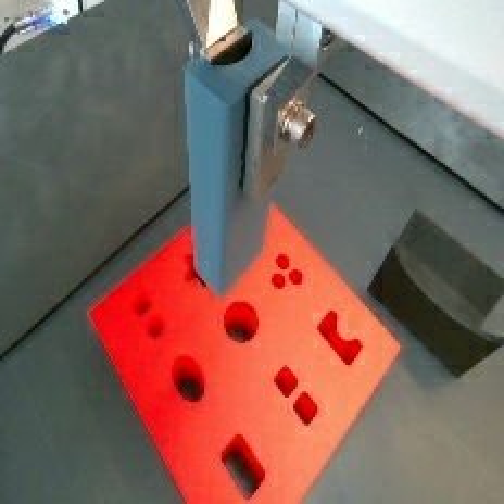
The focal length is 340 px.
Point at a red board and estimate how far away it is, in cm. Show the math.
Location: (250, 392)
Opposite edges: (155, 440), (341, 280)
Apparent size = sqrt((341 - 155)^2 + (440 - 280)^2) = 245 px
True size: about 22.9 cm
Depth = focal length * true size / apparent size = 340 * 22.9 / 245 = 31.8 cm
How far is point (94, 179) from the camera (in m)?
0.39
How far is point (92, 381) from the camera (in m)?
0.37
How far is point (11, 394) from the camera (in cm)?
35.8
